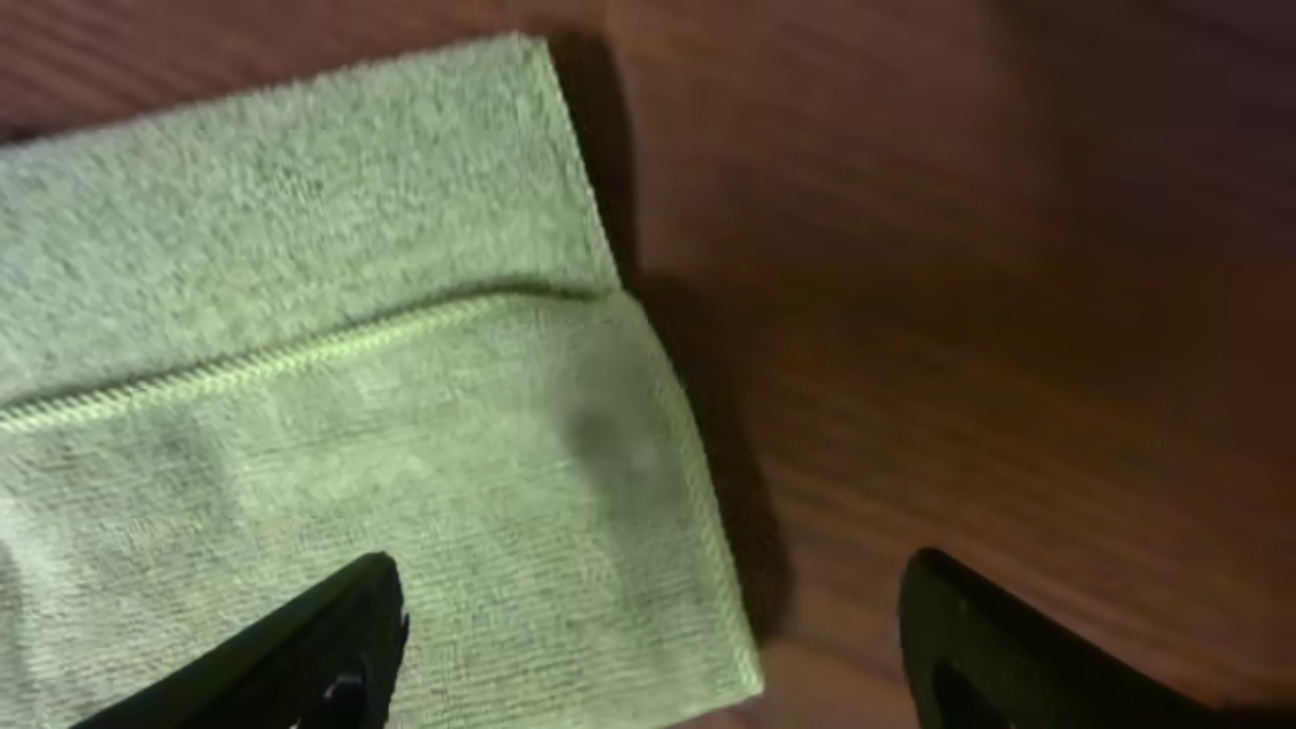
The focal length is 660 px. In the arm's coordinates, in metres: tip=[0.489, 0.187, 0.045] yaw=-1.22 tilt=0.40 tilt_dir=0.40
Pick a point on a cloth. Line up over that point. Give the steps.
Cloth: at (306, 345)
Where the gripper would land: (647, 510)
Gap right in the picture ≈ -0.075 m
Gap up in the picture ≈ 0.037 m
Picture right, in the arm's axes = (cos(yaw), sin(yaw)) = (cos(-1.22), sin(-1.22)) = (0.344, -0.939)
Picture up, in the arm's axes = (-sin(yaw), cos(yaw)) = (0.939, 0.344)
Move = gap right × picture right + gap up × picture up = -0.075 × (0.344, -0.939) + 0.037 × (0.939, 0.344) = (0.009, 0.083) m
New position = tip + move = (0.489, 0.187) + (0.009, 0.083) = (0.498, 0.270) m
Length of the move = √(0.009² + 0.083²) = 0.083 m
Lined up already (within 0.02 m)? 0.083 ≥ 0.02, so no
